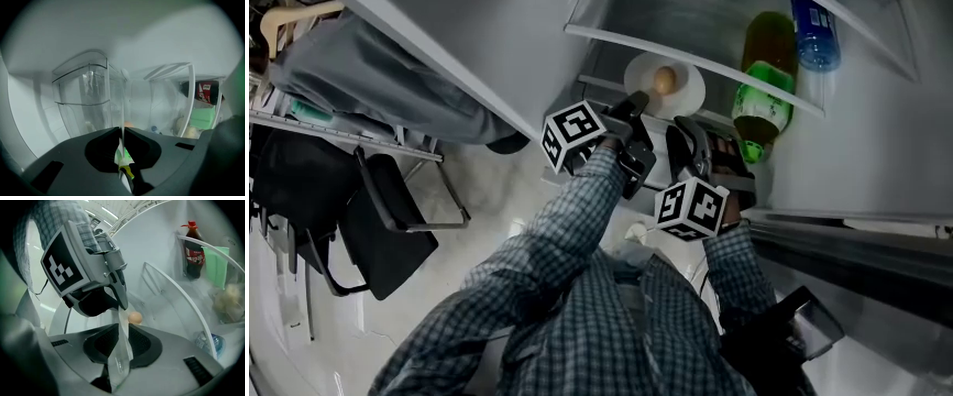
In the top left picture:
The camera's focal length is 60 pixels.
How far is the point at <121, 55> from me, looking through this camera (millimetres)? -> 81 mm.
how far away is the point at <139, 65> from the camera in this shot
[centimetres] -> 12.9 cm.
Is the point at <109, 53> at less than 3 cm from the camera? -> No.
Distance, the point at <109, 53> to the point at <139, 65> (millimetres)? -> 82 mm.
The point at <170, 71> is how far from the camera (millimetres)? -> 129 mm.
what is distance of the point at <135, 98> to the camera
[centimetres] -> 37.7 cm.
